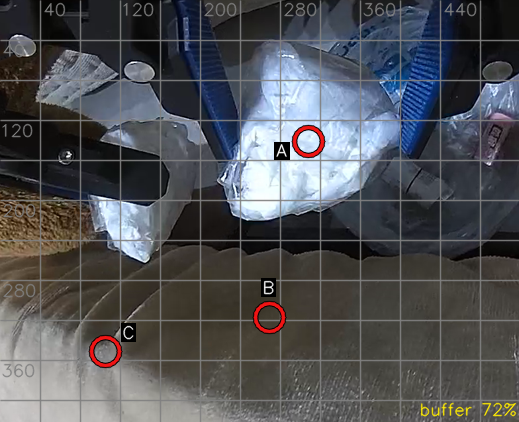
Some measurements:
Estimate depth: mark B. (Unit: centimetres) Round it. 17
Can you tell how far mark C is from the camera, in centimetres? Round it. 18
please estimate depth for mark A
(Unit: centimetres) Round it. 11
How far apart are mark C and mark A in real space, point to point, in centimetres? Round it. 14
